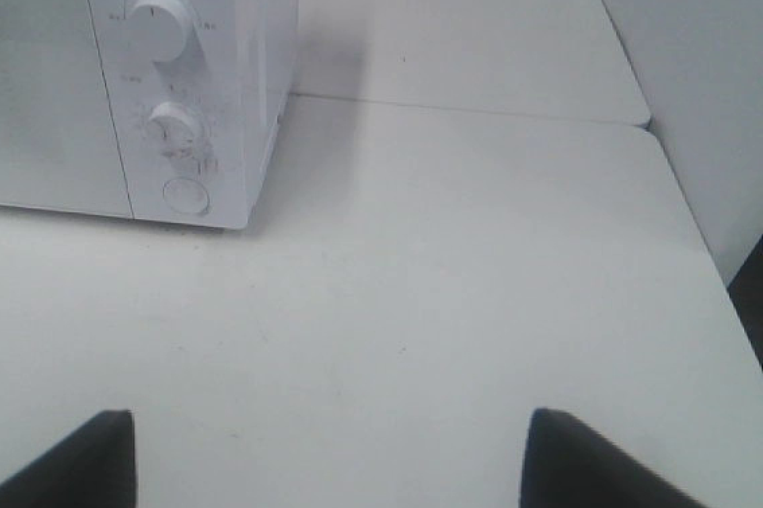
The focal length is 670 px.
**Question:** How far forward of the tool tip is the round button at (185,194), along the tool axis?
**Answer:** 41.2 centimetres

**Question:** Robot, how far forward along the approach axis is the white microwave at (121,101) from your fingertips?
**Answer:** 38.3 centimetres

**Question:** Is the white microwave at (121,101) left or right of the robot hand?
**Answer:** left

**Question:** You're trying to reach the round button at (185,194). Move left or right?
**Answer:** left

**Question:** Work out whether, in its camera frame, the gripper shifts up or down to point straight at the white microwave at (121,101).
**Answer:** up

